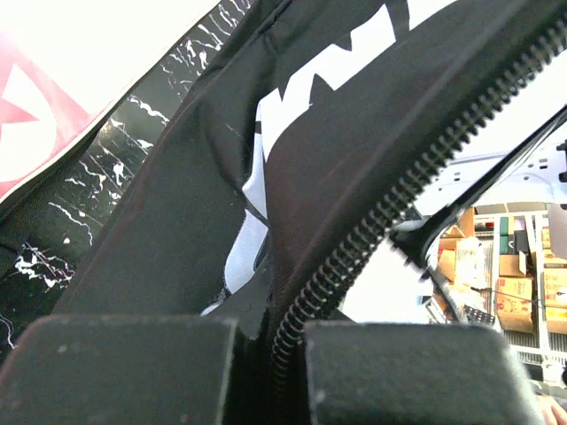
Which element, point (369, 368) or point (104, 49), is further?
point (104, 49)

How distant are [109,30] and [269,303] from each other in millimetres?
337

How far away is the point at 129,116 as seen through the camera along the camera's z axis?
1.160 feet

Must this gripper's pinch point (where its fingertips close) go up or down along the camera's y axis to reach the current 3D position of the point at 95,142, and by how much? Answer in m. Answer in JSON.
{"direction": "up", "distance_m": 0.089}

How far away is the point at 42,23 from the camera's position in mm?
275

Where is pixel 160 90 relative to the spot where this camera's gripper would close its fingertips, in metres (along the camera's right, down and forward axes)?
(-0.136, -0.159, 0.234)

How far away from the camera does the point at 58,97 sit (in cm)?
28.3

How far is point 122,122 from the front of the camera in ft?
1.14

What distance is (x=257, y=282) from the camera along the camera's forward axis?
106mm

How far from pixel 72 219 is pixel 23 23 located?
0.517 feet

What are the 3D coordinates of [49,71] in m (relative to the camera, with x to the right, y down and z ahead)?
(-0.192, -0.118, 0.278)

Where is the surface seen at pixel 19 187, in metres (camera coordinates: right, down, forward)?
(-0.203, -0.022, 0.262)

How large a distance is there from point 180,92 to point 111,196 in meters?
0.15

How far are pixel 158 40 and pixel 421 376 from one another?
1.333 ft

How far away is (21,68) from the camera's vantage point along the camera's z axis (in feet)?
0.86

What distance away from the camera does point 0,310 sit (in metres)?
0.26

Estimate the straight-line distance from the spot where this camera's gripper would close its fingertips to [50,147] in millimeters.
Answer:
241

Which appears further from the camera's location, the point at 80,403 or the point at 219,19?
the point at 219,19

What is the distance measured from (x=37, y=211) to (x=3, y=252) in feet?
0.13

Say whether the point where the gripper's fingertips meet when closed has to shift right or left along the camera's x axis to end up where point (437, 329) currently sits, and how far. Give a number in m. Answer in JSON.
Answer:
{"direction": "right", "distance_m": 0.017}

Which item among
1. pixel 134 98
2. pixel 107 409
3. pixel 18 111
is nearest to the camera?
pixel 107 409

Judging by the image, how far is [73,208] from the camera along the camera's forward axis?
307 mm

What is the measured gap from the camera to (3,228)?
26.7 centimetres

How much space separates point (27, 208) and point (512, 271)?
11.798 ft

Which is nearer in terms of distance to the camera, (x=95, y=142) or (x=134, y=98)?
(x=95, y=142)

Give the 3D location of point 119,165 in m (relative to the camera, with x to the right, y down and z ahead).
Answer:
(-0.164, -0.050, 0.341)

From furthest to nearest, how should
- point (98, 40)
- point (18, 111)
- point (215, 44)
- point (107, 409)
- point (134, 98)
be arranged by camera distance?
1. point (215, 44)
2. point (134, 98)
3. point (98, 40)
4. point (18, 111)
5. point (107, 409)
